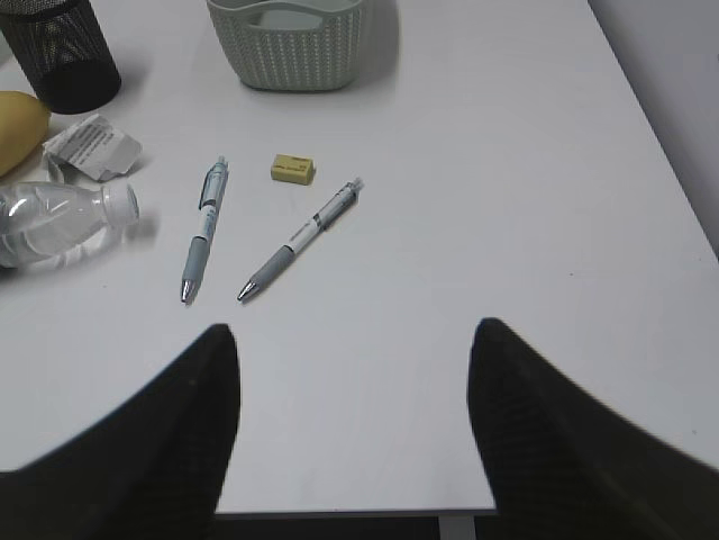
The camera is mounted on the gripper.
In the gripper frame, how far must I translate up or down so I'm aligned with the basket at pixel (x=298, y=45) in mm? No need to be exact. Leave out the unit. Use signs: + is down. -34
How far is the bottle at pixel (x=48, y=218) from where the picture was taken in mm? No need to be exact. Leave out the unit. 390
How far across, left or right, is the basket at pixel (x=298, y=45) from the jaws in mm? No need to be exact. Leave out the unit. Count right as positive. -43
For the next grasp on the eraser at pixel (x=293, y=169), shift left or shift right? left
